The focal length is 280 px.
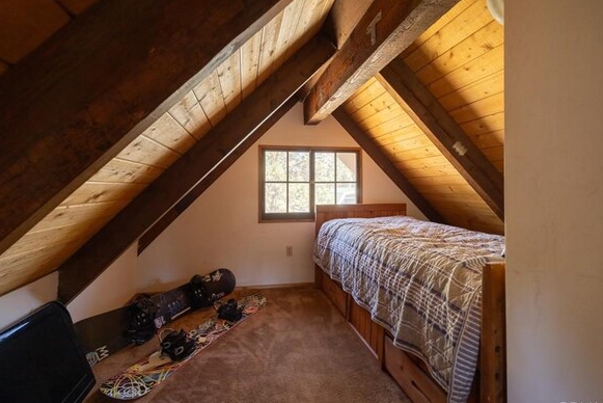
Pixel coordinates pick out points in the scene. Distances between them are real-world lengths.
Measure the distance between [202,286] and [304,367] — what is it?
4.58 feet

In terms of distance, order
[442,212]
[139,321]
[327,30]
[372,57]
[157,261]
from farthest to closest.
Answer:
[442,212] → [157,261] → [139,321] → [327,30] → [372,57]

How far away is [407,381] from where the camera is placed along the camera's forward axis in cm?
156

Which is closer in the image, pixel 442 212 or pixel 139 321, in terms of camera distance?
pixel 139 321

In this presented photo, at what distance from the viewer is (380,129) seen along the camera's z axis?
10.0 ft

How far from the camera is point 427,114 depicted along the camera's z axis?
7.28ft

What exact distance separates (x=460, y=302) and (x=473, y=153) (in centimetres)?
160

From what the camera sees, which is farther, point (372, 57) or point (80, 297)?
point (80, 297)

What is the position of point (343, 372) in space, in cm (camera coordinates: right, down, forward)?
(26, 109, 181)

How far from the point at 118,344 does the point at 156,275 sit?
1038 millimetres

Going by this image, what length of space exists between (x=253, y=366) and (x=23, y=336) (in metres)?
1.24

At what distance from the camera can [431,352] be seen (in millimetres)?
1246

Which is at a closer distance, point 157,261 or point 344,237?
point 344,237

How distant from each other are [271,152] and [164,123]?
2246 millimetres

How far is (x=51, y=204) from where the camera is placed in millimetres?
642

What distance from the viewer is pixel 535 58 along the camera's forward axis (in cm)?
66

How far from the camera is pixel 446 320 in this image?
1181 mm

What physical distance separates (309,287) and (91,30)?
10.4ft

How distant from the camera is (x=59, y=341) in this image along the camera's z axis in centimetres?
150

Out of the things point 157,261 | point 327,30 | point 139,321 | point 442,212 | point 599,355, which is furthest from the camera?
point 442,212

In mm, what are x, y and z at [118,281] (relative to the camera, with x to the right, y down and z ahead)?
(-1625, 712, 2422)

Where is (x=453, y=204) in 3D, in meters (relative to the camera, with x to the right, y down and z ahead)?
(1.69, 0.02, 3.16)

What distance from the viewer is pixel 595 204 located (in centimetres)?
55
